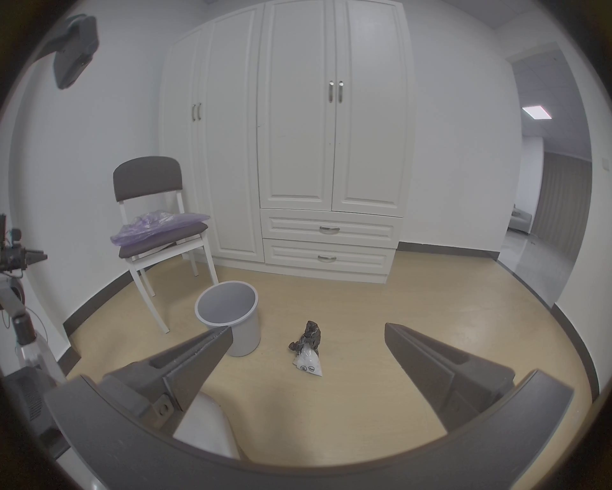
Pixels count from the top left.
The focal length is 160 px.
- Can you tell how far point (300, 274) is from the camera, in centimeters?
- 106.8 centimeters
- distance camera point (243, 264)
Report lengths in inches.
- 43.8 inches
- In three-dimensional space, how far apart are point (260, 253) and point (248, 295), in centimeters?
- 44.3 centimeters
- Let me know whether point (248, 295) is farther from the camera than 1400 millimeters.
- No
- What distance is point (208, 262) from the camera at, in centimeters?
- 72.8 centimeters
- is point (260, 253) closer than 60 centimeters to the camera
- No
